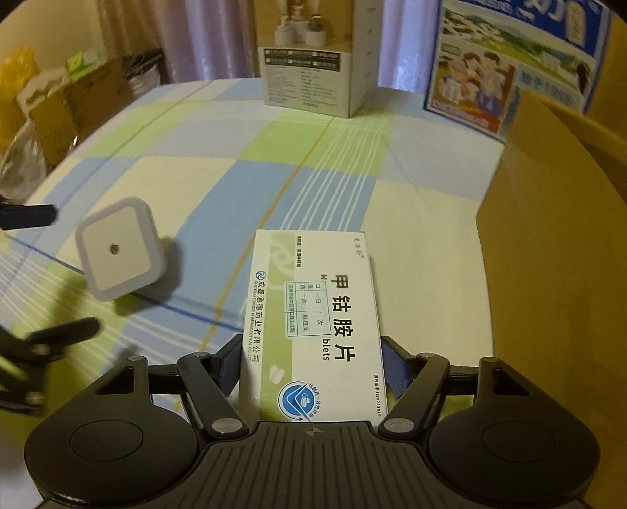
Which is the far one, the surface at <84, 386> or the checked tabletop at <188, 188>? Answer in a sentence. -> Checking the surface at <84, 386> against the checked tabletop at <188, 188>, the farther from the camera turns out to be the checked tabletop at <188, 188>.
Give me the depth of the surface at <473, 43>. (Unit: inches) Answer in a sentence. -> The camera is separated from the surface at <473, 43> by 9.7 inches.
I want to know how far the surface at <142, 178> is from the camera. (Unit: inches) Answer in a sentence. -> The surface at <142, 178> is at a depth of 11.2 inches.
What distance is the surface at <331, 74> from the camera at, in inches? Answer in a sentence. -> The camera is separated from the surface at <331, 74> by 11.8 inches.
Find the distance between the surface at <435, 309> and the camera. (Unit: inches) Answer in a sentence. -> Relative to the camera, the surface at <435, 309> sits at a depth of 7.3 inches.
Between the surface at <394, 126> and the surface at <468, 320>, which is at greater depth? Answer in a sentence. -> Between the surface at <394, 126> and the surface at <468, 320>, the more distant from the lens is the surface at <394, 126>.
